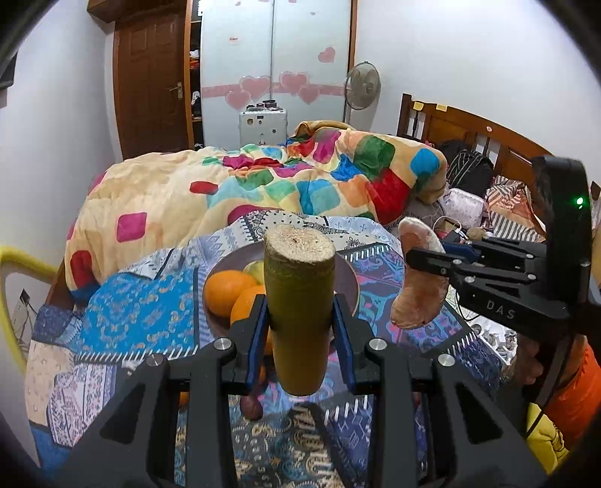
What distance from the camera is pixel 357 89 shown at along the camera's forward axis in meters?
1.446

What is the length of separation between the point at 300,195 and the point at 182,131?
221.8 cm

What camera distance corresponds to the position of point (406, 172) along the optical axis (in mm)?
605

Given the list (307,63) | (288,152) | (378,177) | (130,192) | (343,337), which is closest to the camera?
(343,337)

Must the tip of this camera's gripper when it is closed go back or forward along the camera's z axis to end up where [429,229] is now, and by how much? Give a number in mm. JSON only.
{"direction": "forward", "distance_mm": 39}

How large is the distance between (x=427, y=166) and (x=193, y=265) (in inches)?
26.22

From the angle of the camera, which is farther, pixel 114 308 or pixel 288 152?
pixel 288 152

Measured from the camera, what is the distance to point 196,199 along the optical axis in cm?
54.4

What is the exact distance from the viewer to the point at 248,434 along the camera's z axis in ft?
0.488

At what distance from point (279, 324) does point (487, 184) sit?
119.5cm

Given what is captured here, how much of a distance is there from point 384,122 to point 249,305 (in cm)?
195.6

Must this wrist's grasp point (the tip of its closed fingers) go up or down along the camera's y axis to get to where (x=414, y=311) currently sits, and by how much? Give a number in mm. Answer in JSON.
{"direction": "down", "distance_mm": 28}

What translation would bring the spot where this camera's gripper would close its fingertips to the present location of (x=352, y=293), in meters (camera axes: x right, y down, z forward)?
(0.062, 0.028, 0.141)

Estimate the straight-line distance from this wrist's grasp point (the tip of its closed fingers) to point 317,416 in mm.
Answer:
131

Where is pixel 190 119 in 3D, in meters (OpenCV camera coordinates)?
(-0.931, -1.024, 1.578)

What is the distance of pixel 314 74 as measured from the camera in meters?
1.717

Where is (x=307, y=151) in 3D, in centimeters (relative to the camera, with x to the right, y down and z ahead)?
(3.0, -42.8, 102.8)

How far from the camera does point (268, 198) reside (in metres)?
0.585

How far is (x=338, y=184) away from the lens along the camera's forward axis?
65.5 centimetres

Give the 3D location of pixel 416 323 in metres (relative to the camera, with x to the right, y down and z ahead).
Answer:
(0.105, 0.074, 0.182)

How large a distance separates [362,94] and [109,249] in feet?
6.028

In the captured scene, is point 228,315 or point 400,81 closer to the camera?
point 228,315

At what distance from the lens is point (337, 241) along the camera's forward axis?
370 millimetres

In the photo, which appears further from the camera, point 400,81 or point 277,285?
point 400,81

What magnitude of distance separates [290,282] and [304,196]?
1.773ft

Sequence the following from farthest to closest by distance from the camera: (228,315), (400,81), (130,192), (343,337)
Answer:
1. (400,81)
2. (130,192)
3. (228,315)
4. (343,337)

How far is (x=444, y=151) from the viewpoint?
3.543 feet
